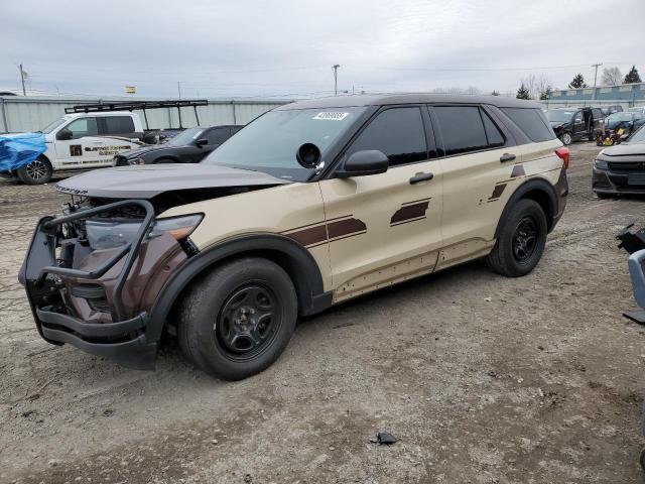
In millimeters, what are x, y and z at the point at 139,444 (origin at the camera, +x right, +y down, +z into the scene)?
(-961, 1062, 2754)

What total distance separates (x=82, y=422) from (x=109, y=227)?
3.66 ft

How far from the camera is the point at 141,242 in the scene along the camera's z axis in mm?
2797

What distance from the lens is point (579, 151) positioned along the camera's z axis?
2019 centimetres

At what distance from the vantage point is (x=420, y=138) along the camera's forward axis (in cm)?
421

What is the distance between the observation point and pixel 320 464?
2580 mm

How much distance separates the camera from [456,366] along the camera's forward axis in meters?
3.51

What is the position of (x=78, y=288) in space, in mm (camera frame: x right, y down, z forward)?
(-1353, 259, 2900)

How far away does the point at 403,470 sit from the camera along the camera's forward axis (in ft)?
8.29

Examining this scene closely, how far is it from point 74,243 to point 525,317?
3.41 m

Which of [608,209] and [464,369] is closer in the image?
[464,369]

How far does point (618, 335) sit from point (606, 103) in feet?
164

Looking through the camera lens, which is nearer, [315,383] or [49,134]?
[315,383]

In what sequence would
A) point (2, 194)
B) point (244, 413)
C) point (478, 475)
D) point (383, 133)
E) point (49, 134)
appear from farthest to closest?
1. point (49, 134)
2. point (2, 194)
3. point (383, 133)
4. point (244, 413)
5. point (478, 475)

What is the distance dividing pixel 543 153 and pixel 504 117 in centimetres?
59

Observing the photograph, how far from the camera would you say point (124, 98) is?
86.3 feet

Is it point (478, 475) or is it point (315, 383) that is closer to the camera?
point (478, 475)

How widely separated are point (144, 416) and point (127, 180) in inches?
54.6

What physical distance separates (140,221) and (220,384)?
3.73 ft

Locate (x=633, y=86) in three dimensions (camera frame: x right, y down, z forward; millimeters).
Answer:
(40723, -20394, 68625)

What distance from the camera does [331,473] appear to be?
251cm

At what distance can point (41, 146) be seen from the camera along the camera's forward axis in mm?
13664

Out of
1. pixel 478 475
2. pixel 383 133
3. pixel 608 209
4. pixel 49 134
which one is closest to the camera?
pixel 478 475
